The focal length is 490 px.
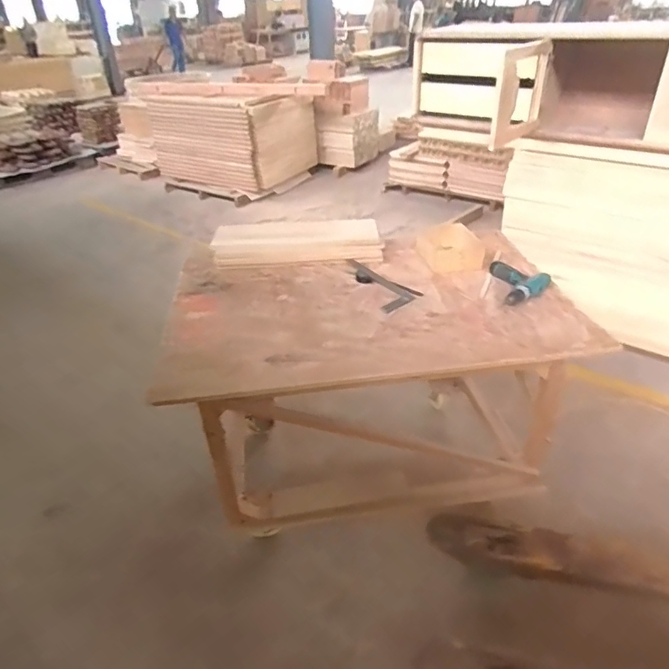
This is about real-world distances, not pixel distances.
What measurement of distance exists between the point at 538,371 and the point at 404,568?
0.765m

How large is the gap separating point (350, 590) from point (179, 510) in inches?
31.19

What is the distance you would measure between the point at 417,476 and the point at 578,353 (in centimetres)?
71.4

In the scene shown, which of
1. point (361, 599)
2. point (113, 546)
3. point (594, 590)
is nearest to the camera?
point (594, 590)

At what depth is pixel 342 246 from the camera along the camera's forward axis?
1.858m

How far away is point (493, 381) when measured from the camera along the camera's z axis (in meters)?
1.987

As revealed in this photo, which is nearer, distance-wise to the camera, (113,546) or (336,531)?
(336,531)

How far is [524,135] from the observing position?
2.327 metres

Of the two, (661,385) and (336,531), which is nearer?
(336,531)

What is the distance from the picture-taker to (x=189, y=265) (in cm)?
180.3

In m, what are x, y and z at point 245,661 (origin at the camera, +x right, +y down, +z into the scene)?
(-0.268, 0.980, 1.480)

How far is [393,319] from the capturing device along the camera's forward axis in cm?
149.3

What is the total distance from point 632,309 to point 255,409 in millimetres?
2040

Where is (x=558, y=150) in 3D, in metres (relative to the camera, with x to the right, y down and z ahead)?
(1.048, -0.858, 2.311)

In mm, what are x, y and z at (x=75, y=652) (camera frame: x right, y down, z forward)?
(-775, 954, 1481)

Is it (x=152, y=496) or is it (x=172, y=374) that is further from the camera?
(x=152, y=496)

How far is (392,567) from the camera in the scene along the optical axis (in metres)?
1.600

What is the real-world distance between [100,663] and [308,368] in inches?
43.36

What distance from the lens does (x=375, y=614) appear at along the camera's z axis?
1524 millimetres

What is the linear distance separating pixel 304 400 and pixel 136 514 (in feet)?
2.911

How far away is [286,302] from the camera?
161.5cm

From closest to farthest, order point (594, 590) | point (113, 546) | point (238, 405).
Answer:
point (238, 405)
point (594, 590)
point (113, 546)

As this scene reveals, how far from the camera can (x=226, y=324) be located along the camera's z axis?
1514 mm
